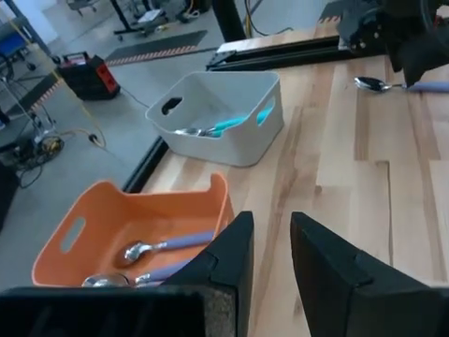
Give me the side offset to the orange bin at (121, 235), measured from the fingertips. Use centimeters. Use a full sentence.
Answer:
The lateral shift required before the jaws line up with the orange bin at (121, 235) is 18.0 cm left.
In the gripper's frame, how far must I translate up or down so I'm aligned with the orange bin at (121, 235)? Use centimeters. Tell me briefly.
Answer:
You'd move 16.7 cm down.
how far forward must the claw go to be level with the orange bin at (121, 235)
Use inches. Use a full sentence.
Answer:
In the gripper's forward direction, the gap from the tips to the orange bin at (121, 235) measures 10.2 in.
